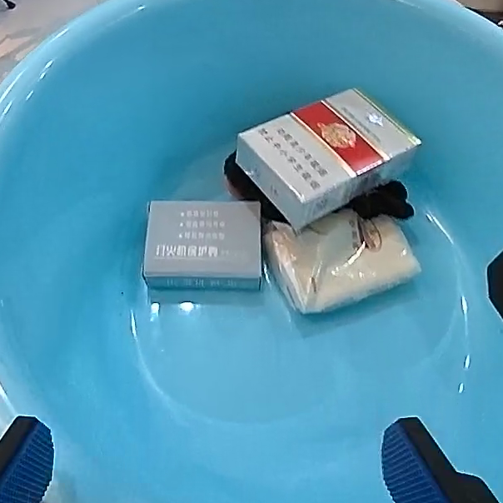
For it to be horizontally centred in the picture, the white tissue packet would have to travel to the left.
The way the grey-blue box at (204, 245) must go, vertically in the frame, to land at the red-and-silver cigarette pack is up.
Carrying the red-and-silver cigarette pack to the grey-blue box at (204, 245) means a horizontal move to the left in the frame.
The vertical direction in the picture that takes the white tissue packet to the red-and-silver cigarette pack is up.
